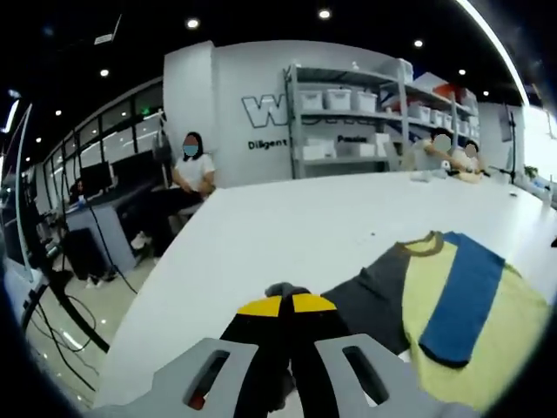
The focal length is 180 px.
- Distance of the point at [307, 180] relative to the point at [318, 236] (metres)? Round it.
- 0.53m
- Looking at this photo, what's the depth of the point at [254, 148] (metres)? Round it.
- 2.42m or so.
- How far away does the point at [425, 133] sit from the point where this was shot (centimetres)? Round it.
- Roughly 251cm.
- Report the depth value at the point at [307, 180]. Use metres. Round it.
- The point at [307, 180] sits about 0.89m away.
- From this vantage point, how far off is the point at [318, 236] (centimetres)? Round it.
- Roughly 40cm from the viewpoint.
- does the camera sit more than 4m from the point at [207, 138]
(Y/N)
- N
